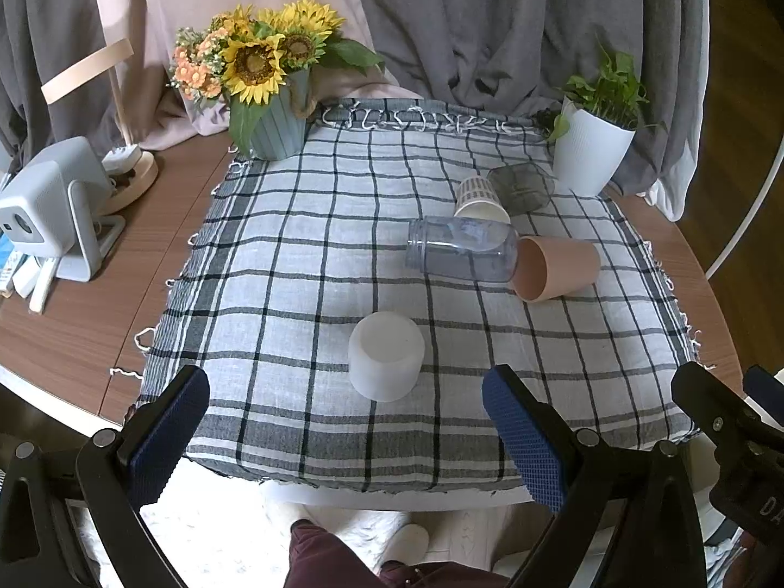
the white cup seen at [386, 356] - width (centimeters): 6
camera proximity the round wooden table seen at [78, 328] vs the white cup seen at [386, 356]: white cup
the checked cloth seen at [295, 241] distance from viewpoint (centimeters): 42
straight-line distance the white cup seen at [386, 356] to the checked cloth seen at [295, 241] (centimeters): 22
